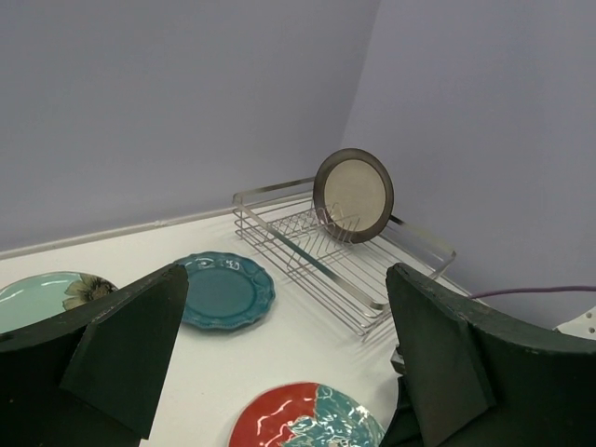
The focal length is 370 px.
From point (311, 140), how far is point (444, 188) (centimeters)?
37.7 centimeters.
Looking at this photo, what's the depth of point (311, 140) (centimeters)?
101.5 centimeters.
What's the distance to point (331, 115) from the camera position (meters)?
1.011 meters.
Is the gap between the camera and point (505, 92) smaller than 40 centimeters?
No.
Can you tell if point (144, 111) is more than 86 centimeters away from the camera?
No.
